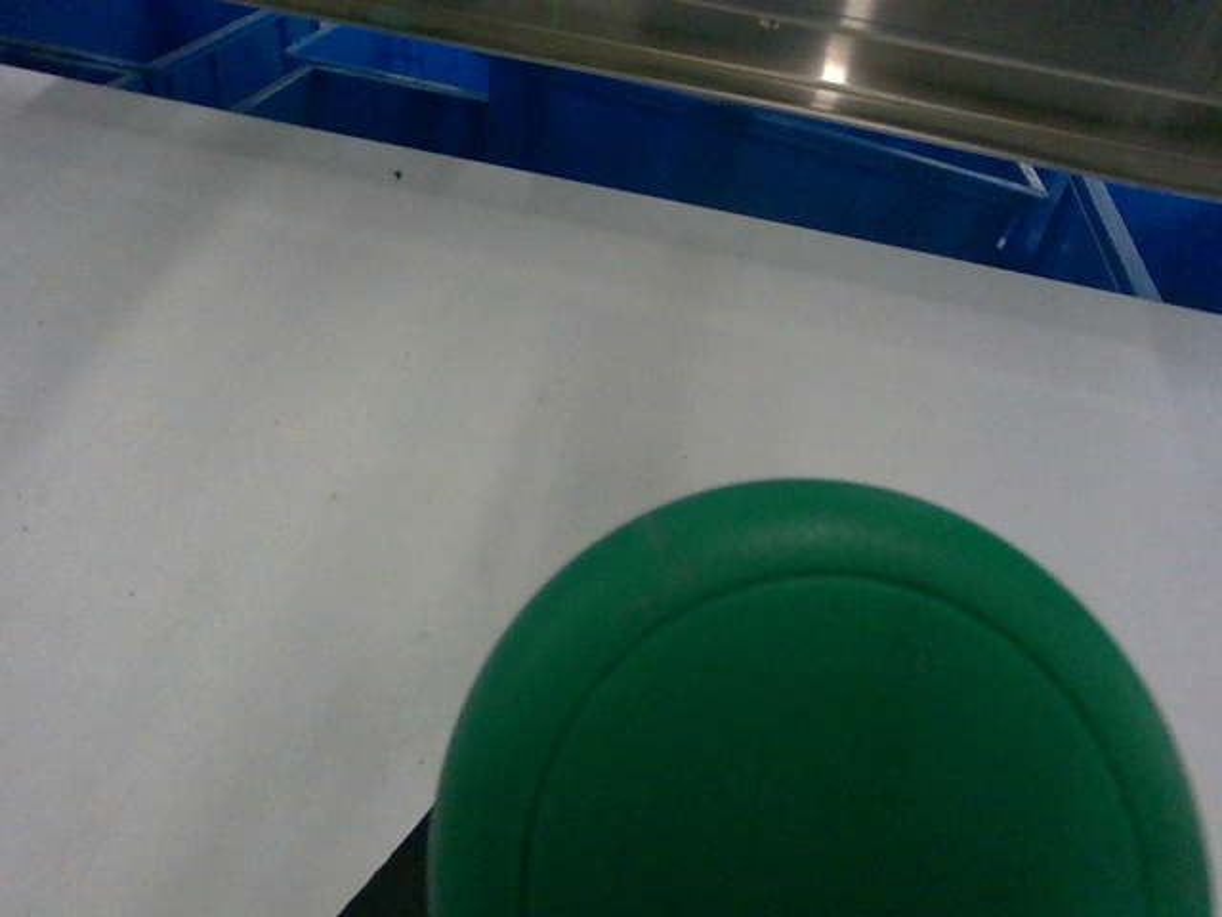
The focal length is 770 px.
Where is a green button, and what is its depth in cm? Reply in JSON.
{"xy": [821, 707], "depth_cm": 6.3}
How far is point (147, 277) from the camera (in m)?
0.340
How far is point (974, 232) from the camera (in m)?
0.662
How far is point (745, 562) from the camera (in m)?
0.065
